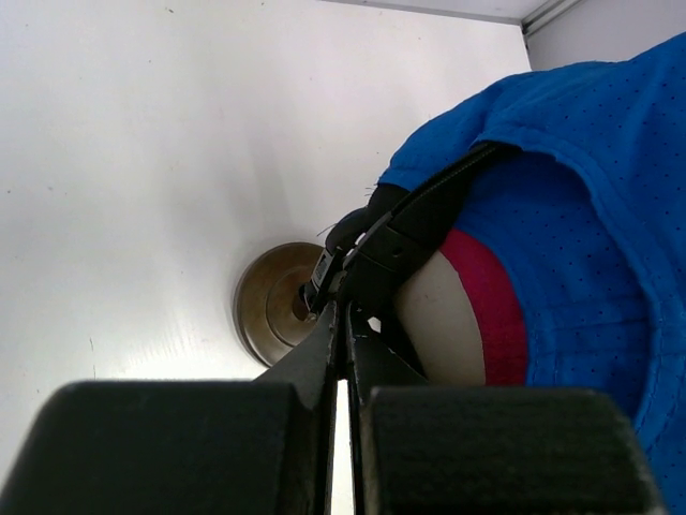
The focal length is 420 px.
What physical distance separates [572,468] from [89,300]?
457 mm

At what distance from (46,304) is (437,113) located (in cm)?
56.8

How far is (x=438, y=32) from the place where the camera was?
2.217ft

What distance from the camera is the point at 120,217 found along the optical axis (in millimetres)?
423

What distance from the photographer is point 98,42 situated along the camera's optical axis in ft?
1.412

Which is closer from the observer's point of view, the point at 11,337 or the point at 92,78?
the point at 11,337

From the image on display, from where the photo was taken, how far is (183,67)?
471mm

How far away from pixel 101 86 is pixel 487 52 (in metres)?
0.612

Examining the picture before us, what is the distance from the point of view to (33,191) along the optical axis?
390mm

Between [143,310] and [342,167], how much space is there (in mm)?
297

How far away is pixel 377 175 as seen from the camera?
0.582 meters

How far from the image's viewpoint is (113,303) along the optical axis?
41.1 centimetres

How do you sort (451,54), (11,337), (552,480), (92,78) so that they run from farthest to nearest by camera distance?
1. (451,54)
2. (92,78)
3. (11,337)
4. (552,480)

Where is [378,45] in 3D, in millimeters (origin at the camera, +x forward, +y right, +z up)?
(611, 47, 315)

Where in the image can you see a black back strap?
(429, 204)

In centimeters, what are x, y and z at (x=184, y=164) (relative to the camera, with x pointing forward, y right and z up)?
(45.9, -17.8, 10.6)

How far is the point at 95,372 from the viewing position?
1.303 feet

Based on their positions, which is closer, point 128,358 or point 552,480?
point 552,480
